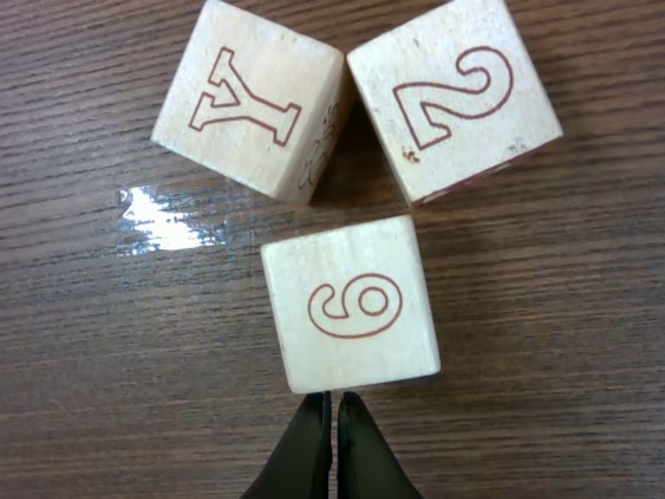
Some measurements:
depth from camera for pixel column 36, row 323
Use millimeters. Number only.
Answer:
130
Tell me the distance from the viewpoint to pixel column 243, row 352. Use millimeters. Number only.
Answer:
120
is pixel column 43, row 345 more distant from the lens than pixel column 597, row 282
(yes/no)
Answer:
Yes.
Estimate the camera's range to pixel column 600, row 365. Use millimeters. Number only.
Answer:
106
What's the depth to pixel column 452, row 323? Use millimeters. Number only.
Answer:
111
